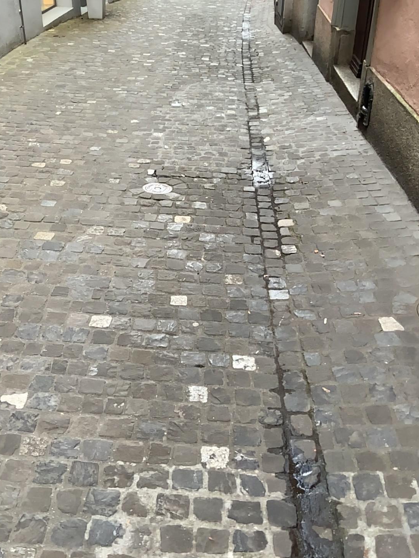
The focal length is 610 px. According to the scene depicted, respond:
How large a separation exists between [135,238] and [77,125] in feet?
6.36

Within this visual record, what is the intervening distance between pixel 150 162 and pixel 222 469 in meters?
2.67

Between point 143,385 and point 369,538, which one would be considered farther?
point 143,385

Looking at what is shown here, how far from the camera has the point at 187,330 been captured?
260 cm

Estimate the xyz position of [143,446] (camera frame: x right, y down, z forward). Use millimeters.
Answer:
(-216, 550, 2041)

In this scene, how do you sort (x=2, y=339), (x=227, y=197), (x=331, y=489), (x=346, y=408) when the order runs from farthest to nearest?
(x=227, y=197) → (x=2, y=339) → (x=346, y=408) → (x=331, y=489)

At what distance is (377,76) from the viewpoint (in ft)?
14.1

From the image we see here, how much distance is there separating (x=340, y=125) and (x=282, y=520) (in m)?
3.75

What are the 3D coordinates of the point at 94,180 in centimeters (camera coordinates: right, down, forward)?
(-74, -63, 390)

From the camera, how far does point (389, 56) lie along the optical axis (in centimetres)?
403

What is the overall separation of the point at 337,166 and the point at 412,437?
2.49 meters

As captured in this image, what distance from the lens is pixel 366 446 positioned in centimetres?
207

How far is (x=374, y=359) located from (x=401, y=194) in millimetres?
1620

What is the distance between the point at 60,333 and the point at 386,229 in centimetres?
185

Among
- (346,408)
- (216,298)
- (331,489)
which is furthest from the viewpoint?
(216,298)

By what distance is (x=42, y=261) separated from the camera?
3000 mm

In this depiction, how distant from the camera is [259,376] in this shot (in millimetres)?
2375

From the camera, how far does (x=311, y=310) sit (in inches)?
108

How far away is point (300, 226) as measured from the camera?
11.3ft

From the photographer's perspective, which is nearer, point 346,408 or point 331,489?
point 331,489

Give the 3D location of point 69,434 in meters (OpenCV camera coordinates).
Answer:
(-0.47, 0.52, 2.06)

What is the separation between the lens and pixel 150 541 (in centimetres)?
175

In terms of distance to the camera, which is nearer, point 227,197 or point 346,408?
point 346,408
